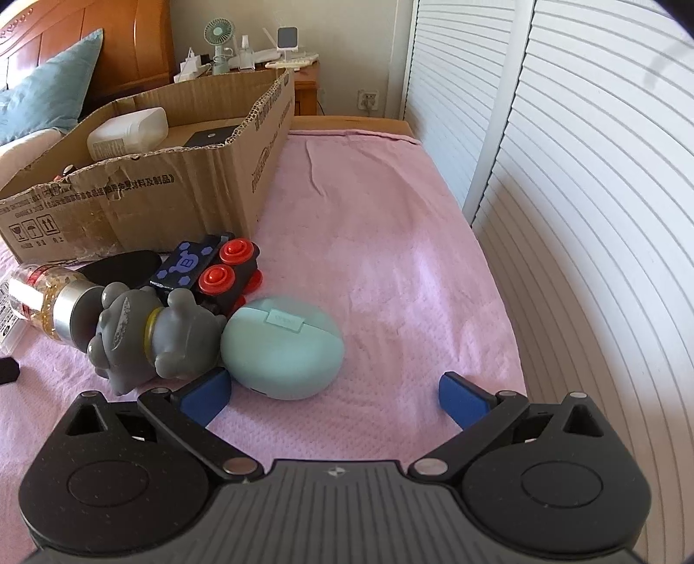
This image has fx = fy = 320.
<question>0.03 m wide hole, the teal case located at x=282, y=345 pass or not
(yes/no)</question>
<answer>No.</answer>
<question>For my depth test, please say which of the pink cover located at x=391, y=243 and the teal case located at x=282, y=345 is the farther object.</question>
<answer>The pink cover.</answer>
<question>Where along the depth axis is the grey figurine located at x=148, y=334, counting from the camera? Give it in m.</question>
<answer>0.124 m.</answer>
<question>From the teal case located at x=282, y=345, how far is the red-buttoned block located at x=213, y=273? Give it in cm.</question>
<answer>5.4 cm.</answer>
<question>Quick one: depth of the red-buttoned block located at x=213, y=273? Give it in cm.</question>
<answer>15.6 cm.</answer>
